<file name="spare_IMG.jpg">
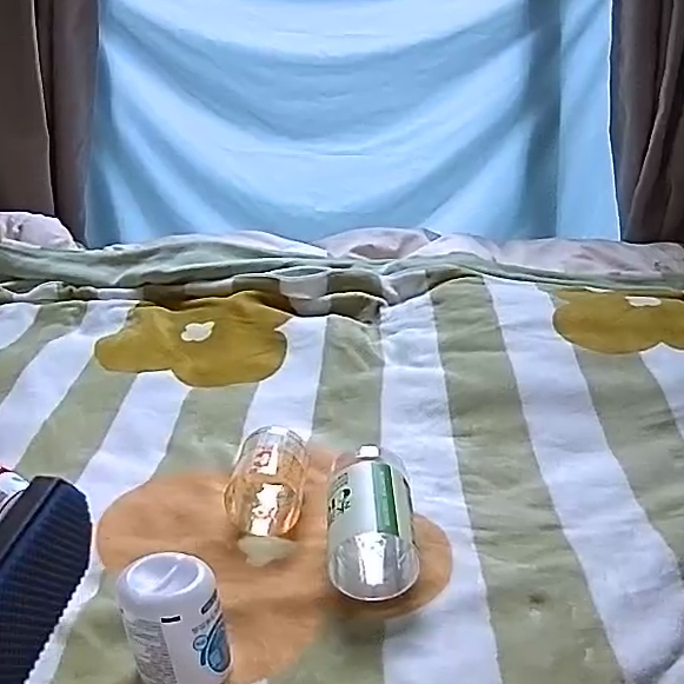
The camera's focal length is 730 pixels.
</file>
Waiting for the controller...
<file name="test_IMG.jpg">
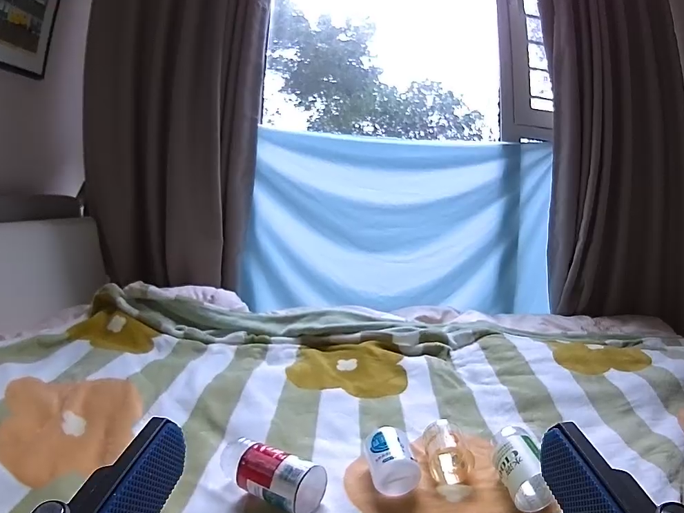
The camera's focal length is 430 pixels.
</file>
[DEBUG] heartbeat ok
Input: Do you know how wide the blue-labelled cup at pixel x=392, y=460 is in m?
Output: 0.055 metres
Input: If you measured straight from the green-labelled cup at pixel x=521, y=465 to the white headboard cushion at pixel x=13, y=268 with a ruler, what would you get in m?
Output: 1.122 metres
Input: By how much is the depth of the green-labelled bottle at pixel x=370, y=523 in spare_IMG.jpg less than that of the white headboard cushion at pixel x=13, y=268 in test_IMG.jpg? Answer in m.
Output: 0.315 metres
